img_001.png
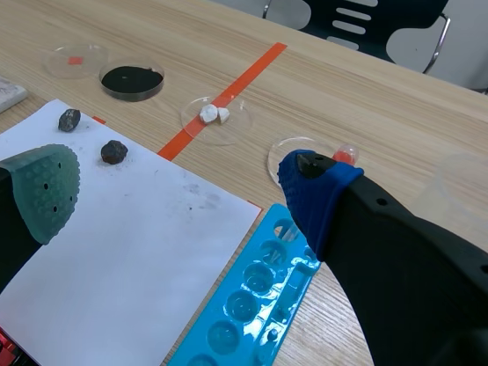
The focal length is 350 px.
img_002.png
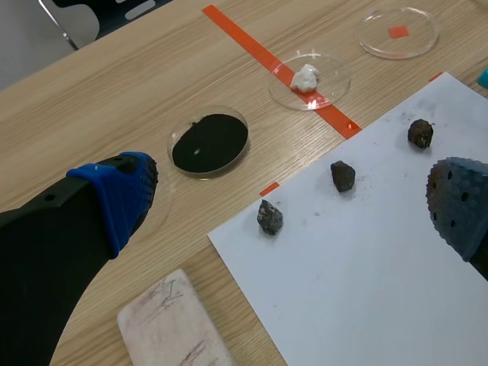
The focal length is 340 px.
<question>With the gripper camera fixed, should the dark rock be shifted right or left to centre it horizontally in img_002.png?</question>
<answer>left</answer>
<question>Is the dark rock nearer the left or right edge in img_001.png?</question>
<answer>left</answer>
